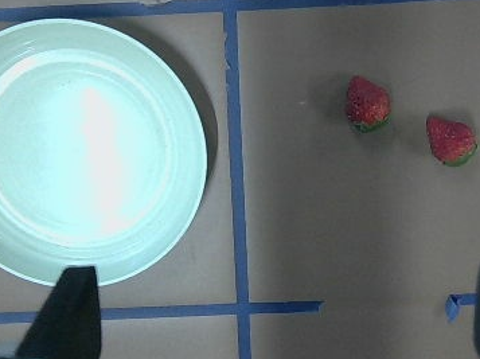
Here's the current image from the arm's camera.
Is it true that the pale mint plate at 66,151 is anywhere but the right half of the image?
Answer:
yes
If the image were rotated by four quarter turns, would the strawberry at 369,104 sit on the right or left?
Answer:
right
